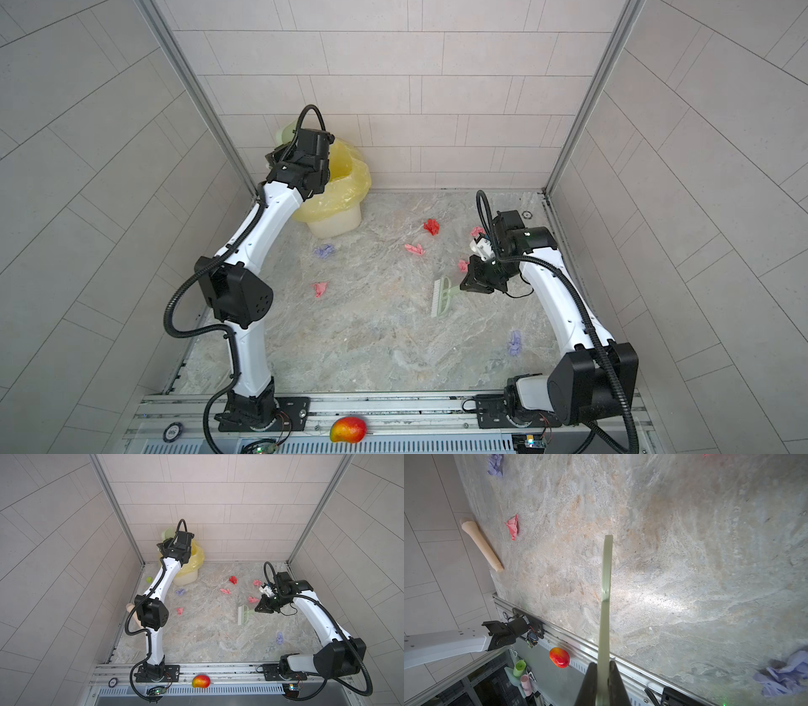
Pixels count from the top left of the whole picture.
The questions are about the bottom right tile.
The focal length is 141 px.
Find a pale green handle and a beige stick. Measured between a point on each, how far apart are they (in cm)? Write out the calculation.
Pale green handle: at (605, 606), depth ≈ 11.1 cm
Beige stick: at (480, 543), depth ≈ 54.4 cm
Offset across the image ≈ 49.3 cm
Depth offset = 54.4 - 11.1 = 43.3 cm
Straight-line distance = √(offset across the image² + depth offset²) = √(49.3² + 43.3²) = 65.6 cm
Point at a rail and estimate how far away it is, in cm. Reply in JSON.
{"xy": [579, 639], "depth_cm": 41.1}
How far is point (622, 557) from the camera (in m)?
0.257
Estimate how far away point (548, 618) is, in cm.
48.2
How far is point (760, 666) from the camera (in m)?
0.192
